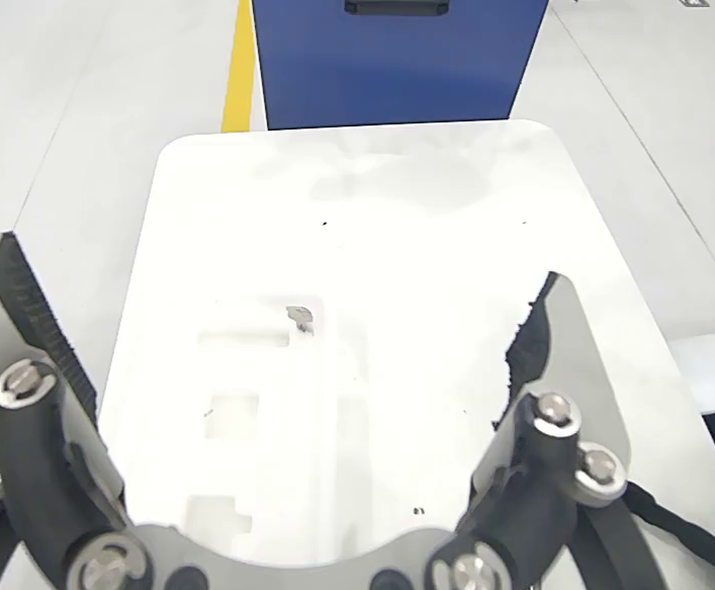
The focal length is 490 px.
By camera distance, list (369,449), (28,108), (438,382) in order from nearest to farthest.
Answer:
1. (369,449)
2. (438,382)
3. (28,108)

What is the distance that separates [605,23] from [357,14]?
1.945 meters

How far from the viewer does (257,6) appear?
63.8cm

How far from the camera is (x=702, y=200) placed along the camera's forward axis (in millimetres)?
1550

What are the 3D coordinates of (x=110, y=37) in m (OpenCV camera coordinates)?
(-1.067, -1.118, 1.888)

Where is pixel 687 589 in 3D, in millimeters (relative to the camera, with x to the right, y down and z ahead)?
(269, 240, 429)

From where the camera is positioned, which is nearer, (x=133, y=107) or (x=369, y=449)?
(x=369, y=449)

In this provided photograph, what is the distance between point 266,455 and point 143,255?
0.995 feet

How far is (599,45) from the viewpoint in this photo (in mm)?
1980

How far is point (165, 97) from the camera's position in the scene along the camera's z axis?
168.7 centimetres

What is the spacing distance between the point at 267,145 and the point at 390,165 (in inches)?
7.36

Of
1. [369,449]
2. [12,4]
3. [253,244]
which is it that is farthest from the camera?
[12,4]

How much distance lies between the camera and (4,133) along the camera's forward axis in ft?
5.090

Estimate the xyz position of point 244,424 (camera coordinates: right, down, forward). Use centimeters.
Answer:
(-10.5, 12.0, 45.0)

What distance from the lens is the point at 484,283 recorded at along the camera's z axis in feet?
1.934

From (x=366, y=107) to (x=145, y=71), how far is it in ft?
4.724

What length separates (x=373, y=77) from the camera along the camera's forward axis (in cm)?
72.6

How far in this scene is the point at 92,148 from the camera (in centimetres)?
152.8

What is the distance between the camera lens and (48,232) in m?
1.335

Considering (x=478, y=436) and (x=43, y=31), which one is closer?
(x=478, y=436)

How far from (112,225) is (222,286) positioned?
100.6cm

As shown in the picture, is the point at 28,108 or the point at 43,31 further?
the point at 43,31

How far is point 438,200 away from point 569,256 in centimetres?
17.2
